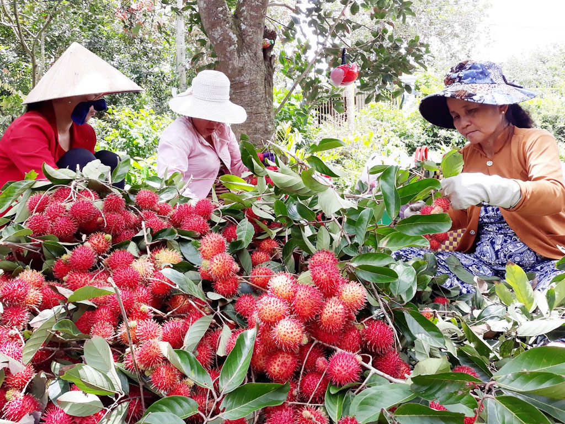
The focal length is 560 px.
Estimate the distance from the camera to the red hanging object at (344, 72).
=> Around 2.61 metres.
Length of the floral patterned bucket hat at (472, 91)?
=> About 0.34 metres, I think.
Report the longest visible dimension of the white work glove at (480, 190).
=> I'd say 0.20 metres.
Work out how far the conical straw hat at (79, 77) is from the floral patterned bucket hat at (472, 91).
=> I get 1.29 metres.
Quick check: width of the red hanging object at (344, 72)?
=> I'd estimate 0.12 metres.
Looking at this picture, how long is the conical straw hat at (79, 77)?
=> Looks like 0.39 metres.
